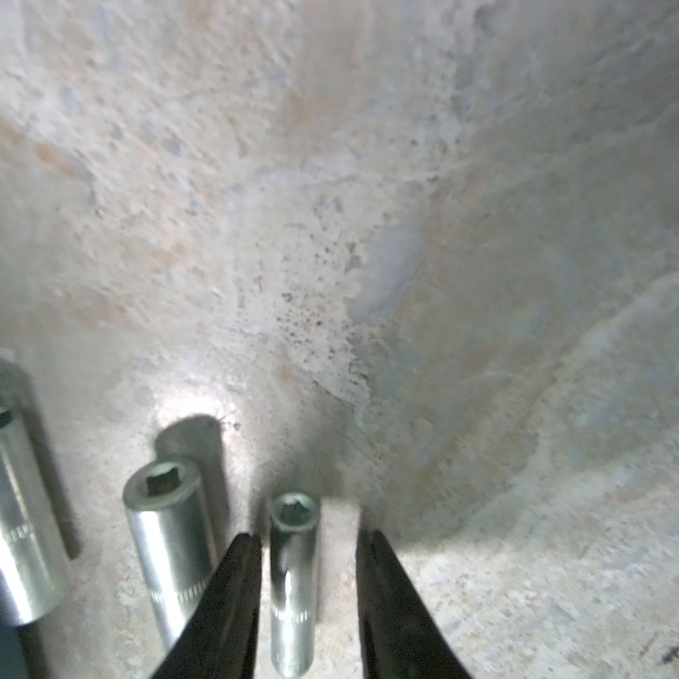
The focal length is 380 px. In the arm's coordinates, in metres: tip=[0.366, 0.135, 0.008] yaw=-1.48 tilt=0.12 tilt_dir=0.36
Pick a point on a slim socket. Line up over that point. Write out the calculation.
Slim socket: at (293, 581)
Going straight down, the gripper lands at: (301, 553)
Gap right in the image ≈ -0.002 m
Gap up in the image ≈ 0.001 m
Image right, in the arm's axes = (cos(yaw), sin(yaw)) = (cos(-1.48), sin(-1.48)) = (0.091, -0.996)
Image up, in the arm's axes = (-sin(yaw), cos(yaw)) = (0.996, 0.091)
Move = gap right × image right + gap up × image up = -0.002 × (0.091, -0.996) + 0.001 × (0.996, 0.091) = (0.001, 0.002) m
Goal = tip + move = (0.366, 0.135) + (0.001, 0.002) = (0.367, 0.137) m
Length of the move = √(0.001² + 0.002²) = 0.002 m
Lined up before the move (within 0.02 m)? 0.002 < 0.02, so yes
